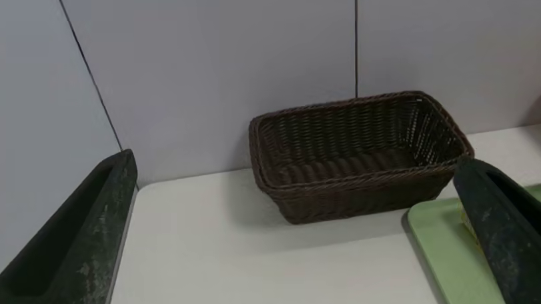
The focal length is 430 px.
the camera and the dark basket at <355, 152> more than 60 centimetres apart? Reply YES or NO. YES
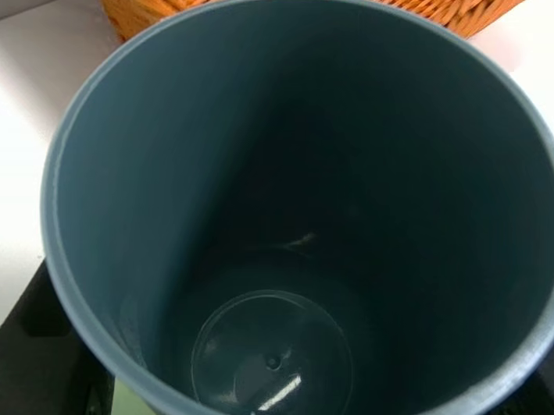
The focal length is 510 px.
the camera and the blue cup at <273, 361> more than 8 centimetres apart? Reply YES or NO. YES
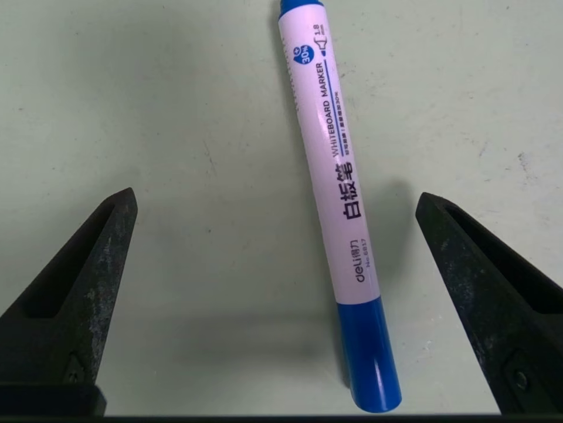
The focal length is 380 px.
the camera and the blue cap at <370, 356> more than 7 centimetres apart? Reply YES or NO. YES
